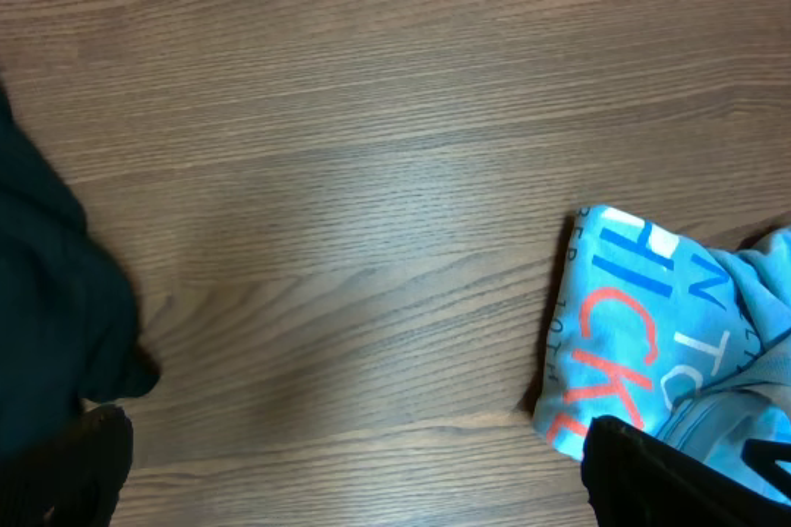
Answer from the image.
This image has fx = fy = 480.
The axial distance from the jaws to the black garment at (15, 314) is 189 mm.
Lining my fingers up with the black garment at (15, 314) takes a sideways move of 224 mm left.
